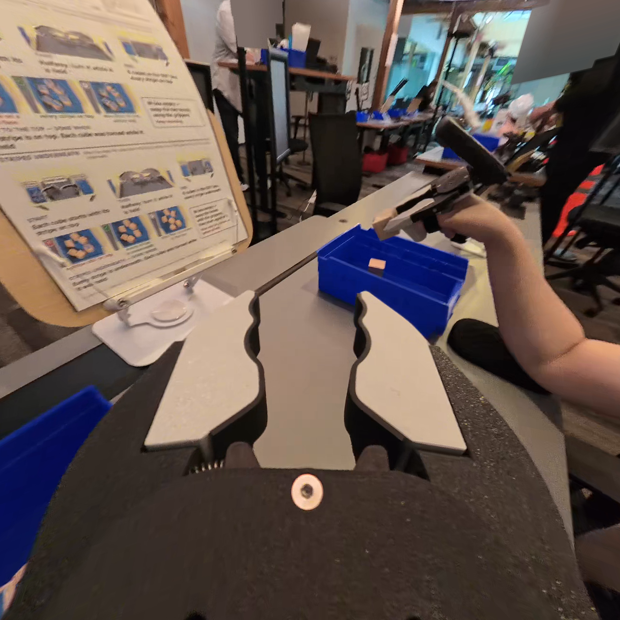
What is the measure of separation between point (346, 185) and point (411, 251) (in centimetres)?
109.1

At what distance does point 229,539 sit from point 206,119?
1.695 feet

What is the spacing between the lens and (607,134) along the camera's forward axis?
1.296 meters

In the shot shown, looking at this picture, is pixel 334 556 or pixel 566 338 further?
pixel 566 338

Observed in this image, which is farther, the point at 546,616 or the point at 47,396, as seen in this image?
the point at 47,396

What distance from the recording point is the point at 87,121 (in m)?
0.299

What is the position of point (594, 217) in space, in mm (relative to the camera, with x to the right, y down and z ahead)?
(1728, -560, 1581)

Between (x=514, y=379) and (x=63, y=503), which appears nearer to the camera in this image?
(x=63, y=503)

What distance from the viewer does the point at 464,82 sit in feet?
16.292

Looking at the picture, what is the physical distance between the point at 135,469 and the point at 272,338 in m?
0.440

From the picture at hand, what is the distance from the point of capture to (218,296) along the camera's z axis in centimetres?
57.2

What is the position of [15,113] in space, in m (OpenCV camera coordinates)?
(-0.290, -0.193, 0.256)

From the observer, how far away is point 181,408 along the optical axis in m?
0.068

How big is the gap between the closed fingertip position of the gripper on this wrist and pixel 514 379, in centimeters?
49.3

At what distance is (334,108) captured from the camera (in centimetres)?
290.6

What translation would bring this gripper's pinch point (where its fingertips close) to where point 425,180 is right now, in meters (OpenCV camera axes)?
(0.736, -0.813, 1.512)

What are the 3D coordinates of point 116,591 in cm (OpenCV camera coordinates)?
(-2.8, 4.1, 3.8)

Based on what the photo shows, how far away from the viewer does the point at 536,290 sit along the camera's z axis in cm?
40.9

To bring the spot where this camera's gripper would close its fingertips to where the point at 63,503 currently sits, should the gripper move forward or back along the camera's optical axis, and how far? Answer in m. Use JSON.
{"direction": "back", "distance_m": 0.094}

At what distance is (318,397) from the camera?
1.346 ft

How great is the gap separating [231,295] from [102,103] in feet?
1.166

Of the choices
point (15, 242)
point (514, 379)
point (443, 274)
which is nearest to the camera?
point (15, 242)

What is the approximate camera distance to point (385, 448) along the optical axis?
66 mm

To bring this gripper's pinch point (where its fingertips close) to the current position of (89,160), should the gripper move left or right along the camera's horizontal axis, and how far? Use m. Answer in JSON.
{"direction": "left", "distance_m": 0.255}

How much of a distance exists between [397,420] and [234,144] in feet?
11.372

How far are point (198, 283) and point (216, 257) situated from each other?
20.0cm

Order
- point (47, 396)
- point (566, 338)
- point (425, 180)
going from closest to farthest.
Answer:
1. point (47, 396)
2. point (566, 338)
3. point (425, 180)
